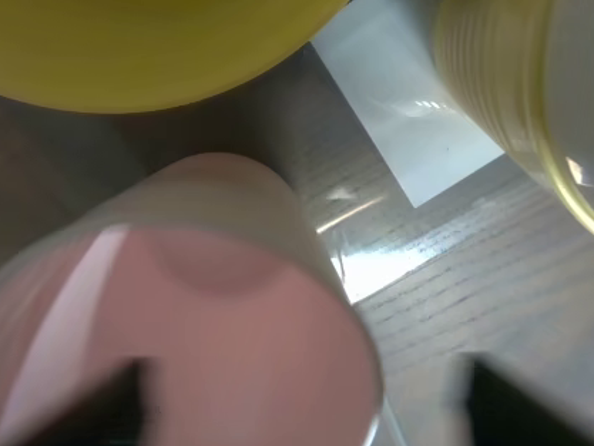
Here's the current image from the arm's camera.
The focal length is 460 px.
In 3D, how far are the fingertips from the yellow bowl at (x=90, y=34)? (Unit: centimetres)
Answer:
9.2
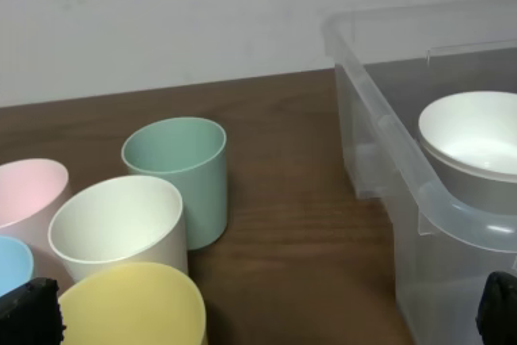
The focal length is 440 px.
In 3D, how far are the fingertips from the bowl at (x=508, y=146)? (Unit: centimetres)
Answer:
32.9
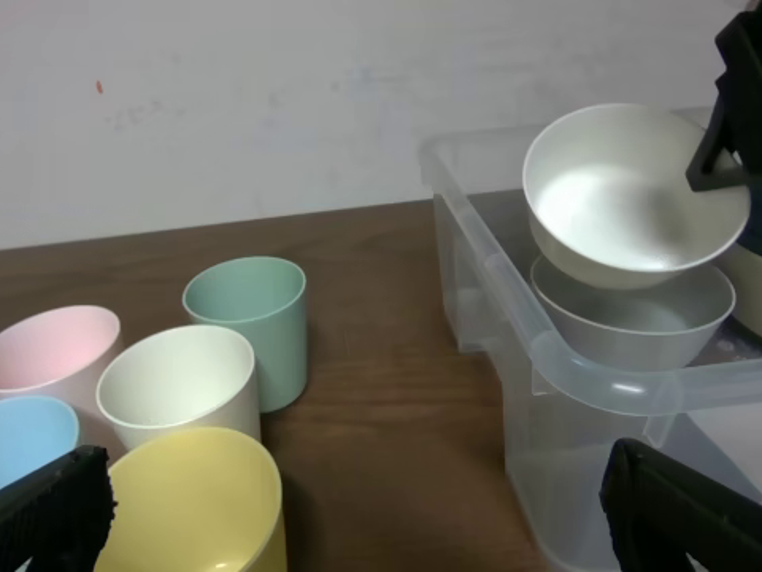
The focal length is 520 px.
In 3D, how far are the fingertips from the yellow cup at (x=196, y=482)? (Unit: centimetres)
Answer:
15.5
